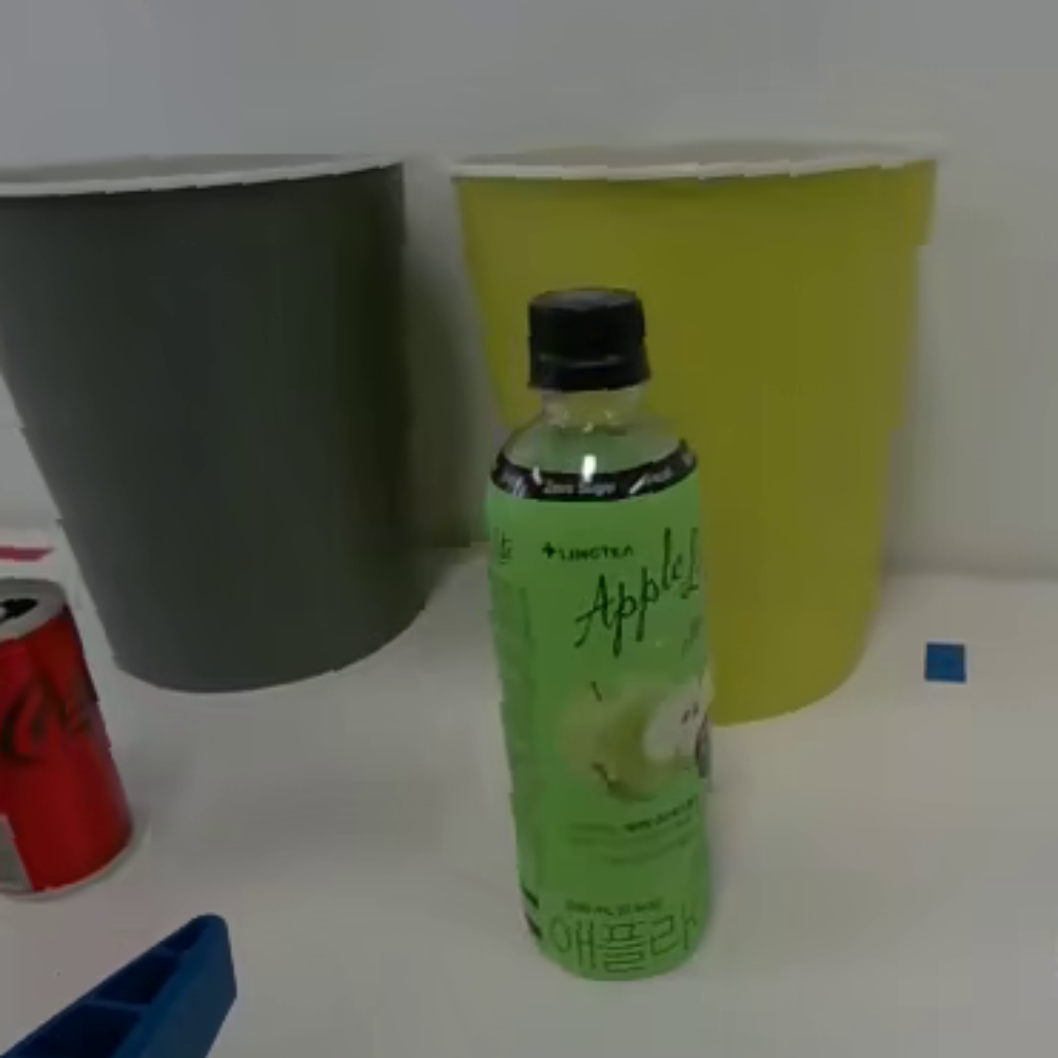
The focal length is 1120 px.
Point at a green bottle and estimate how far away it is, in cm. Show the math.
Location: (597, 614)
Opposite edges: (496, 639), (701, 628)
Size in pixels = √((701 - 496)² + (639 - 628)²) = 205 px
True size ≈ 5.7 cm
Distance = focal length × true size / size in pixels = 1120 × 5.7 / 205 = 31.1 cm
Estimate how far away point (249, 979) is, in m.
0.362
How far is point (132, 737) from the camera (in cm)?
50.0
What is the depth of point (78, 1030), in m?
0.119
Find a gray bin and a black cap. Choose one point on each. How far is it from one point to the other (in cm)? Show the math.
Gray bin: pixel (218, 417), depth ≈ 47.4 cm
Black cap: pixel (568, 340), depth ≈ 28.0 cm
Offset across the image ≈ 16.4 cm
Depth offset = 47.4 - 28.0 = 19.4 cm
Total distance = √(offset across the image² + depth offset²) = √(16.4² + 19.4²) = 25.4 cm
